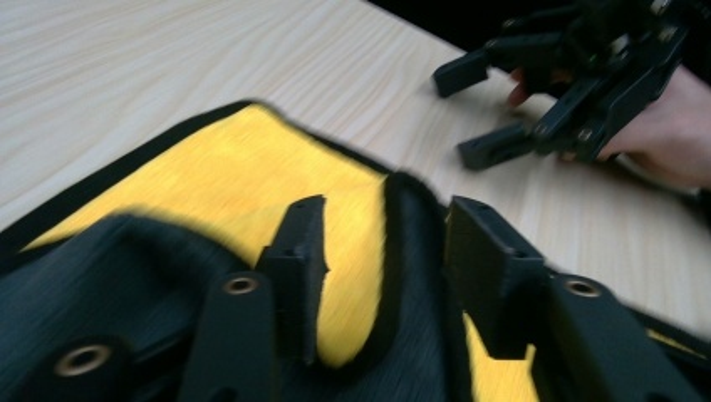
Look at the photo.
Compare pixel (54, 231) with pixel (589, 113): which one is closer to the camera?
Pixel (54, 231).
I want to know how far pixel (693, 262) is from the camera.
Roughly 24.1 cm.
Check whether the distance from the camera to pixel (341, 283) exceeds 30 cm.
No.
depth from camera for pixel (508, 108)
Roughly 30.6 cm.
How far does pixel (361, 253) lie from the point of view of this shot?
Roughly 17.4 cm.
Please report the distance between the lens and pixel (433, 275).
Roughly 16.8 cm.
